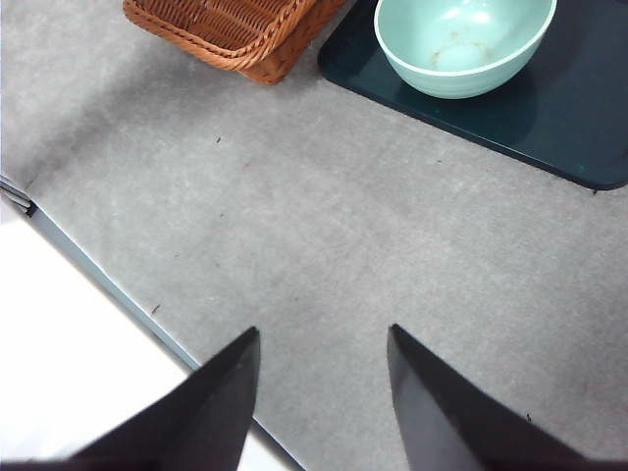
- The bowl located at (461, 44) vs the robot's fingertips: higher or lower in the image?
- Higher.
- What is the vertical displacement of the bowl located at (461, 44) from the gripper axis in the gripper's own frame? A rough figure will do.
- Up by 9 cm.
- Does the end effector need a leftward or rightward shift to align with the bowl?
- Right.
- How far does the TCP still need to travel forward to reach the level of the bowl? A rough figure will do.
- Approx. 29 cm.
